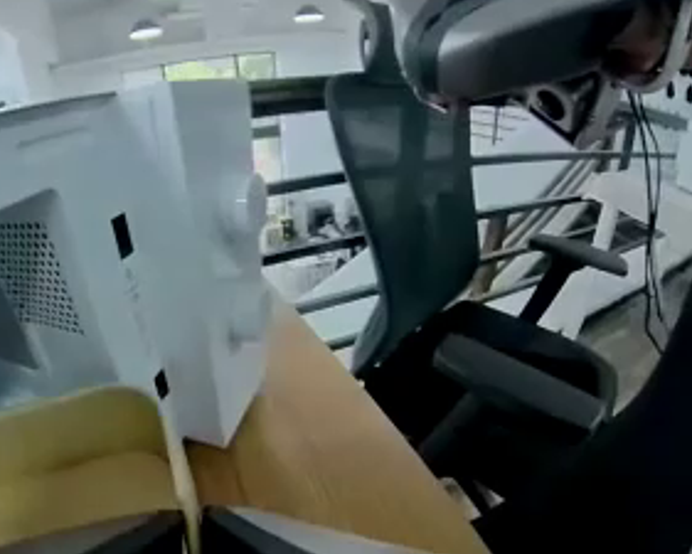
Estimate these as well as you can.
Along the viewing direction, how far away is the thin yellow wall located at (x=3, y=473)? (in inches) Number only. 4.1
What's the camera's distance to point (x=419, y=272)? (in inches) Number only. 32.0
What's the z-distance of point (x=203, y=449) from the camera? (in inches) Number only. 10.0
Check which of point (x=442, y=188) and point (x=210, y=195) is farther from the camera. point (x=442, y=188)
